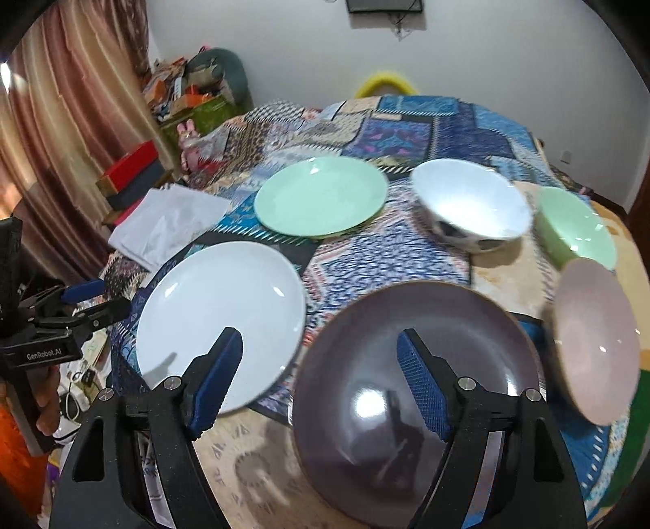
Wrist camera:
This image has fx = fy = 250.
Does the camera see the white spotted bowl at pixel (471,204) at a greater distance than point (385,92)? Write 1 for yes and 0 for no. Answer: 0
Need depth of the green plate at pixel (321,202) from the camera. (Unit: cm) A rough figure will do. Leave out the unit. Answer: 34
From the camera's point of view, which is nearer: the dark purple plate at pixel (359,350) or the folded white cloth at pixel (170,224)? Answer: dark purple plate
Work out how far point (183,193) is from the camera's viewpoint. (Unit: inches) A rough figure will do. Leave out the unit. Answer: 26
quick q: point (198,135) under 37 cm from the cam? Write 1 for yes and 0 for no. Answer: 0
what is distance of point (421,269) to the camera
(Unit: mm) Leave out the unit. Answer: 220
